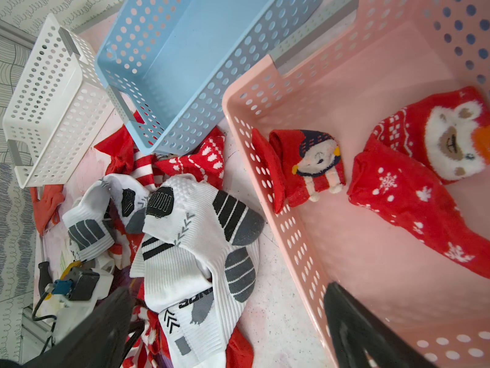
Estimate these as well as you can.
gap fingertips the pink basket near <394, 60>: 27.8cm
Image-frame vertical shift to point the gripper at the white basket near <67, 108>: up
gripper tip distance to the red snowflake sock near <394, 187>: 17.8cm
lateral correction for the white basket near <67, 108>: left
the white basket near <67, 108> depth along approach from the gripper tips: 32.4cm
